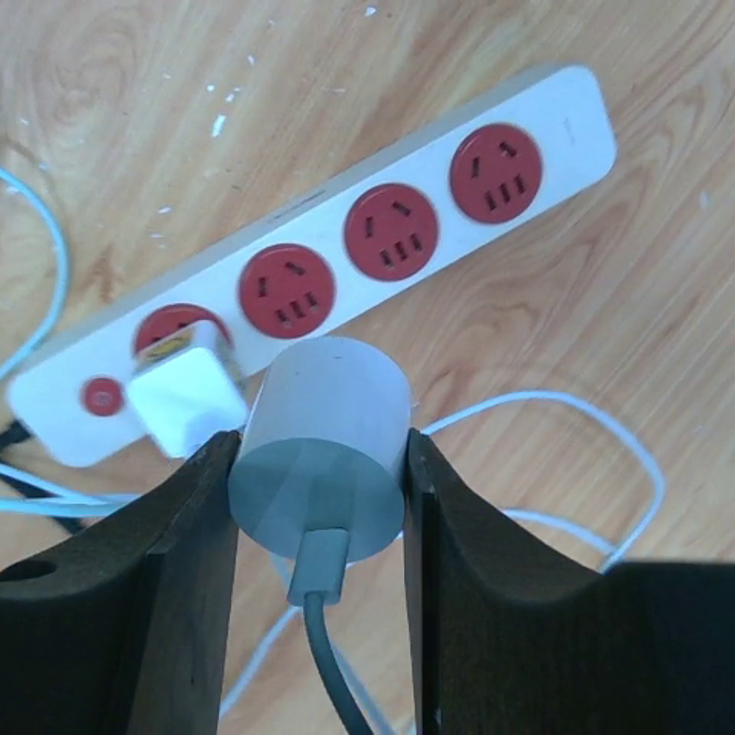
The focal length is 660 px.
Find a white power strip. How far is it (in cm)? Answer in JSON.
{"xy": [529, 133], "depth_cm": 24.4}
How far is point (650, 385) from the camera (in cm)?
33.6
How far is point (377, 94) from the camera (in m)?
0.255
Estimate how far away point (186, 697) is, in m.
0.089
